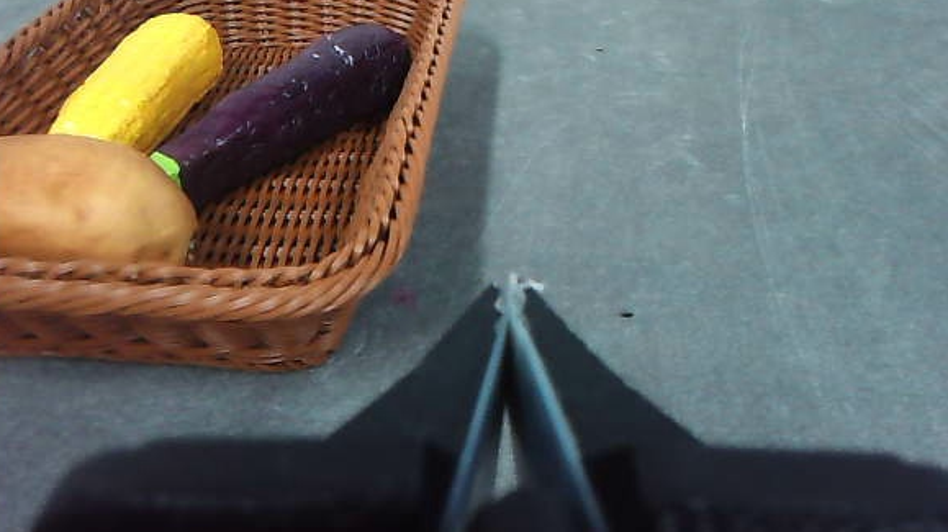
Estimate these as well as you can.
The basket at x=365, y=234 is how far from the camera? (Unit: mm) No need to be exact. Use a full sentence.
Relative to the camera, the basket at x=365, y=234 sits at a depth of 226 mm.

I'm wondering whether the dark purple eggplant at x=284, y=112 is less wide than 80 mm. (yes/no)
Yes

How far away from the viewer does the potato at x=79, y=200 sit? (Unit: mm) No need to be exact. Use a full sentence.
The range from the camera to the potato at x=79, y=200 is 233 mm.

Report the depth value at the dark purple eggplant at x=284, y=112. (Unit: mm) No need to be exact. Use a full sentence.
From the viewpoint of this photo, the dark purple eggplant at x=284, y=112 is 328 mm away.

